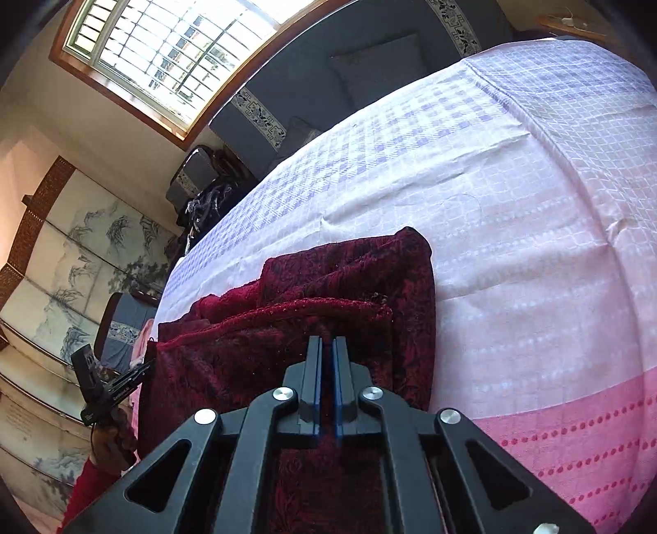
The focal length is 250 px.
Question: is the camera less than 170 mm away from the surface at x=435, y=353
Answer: Yes.

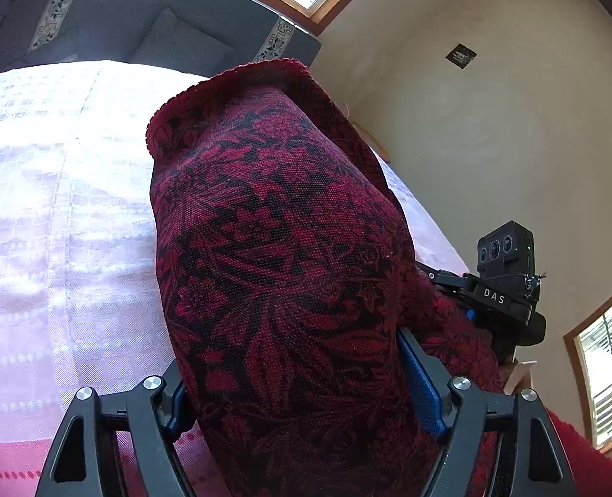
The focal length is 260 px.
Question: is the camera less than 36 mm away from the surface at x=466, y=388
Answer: No.

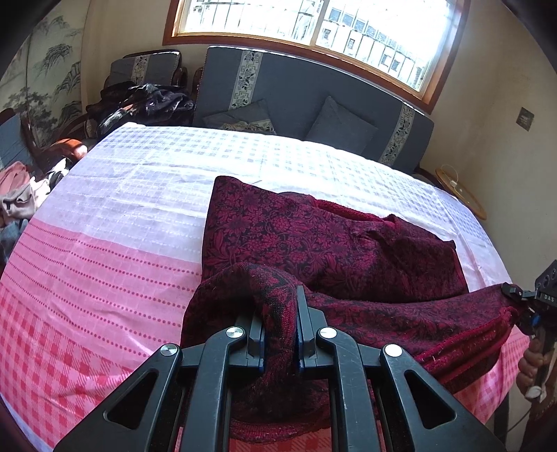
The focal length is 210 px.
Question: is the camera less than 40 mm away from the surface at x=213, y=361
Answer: No.

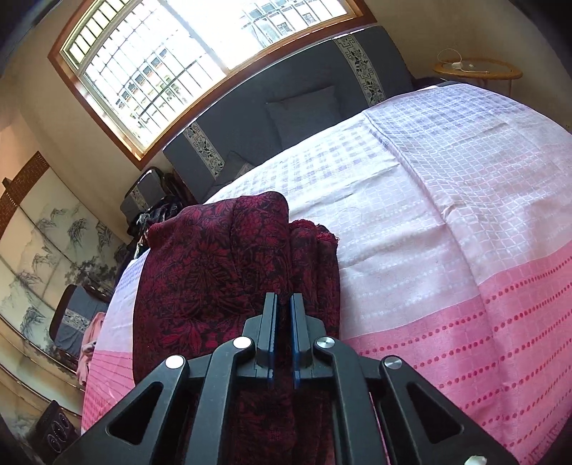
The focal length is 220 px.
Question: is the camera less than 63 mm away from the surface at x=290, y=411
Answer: No.

